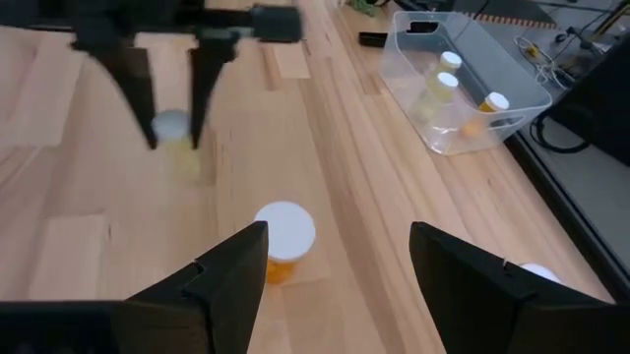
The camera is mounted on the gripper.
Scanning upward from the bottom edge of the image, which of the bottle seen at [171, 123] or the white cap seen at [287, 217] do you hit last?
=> the bottle
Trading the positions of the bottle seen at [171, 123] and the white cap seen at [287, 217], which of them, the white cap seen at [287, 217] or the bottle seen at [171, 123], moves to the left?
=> the white cap
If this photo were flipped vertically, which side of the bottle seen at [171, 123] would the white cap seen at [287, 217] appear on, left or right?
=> right
